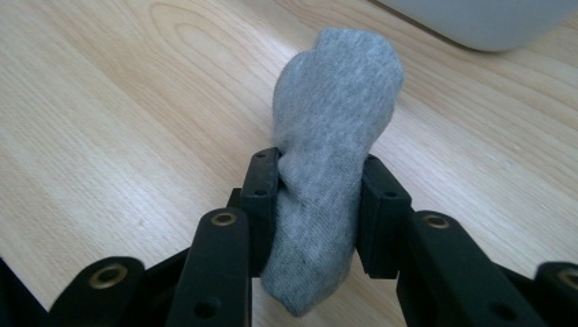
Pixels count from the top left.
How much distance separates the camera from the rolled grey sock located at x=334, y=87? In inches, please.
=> About 3.3 inches from the camera.
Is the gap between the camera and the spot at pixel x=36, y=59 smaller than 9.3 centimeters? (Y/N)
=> N
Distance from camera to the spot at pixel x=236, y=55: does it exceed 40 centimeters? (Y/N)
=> N
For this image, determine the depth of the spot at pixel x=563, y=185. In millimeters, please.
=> Looks like 132 millimeters.
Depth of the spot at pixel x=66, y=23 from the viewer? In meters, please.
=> 0.167 meters from the camera.
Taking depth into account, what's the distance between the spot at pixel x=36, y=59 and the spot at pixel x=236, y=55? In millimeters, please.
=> Close to 111 millimeters.
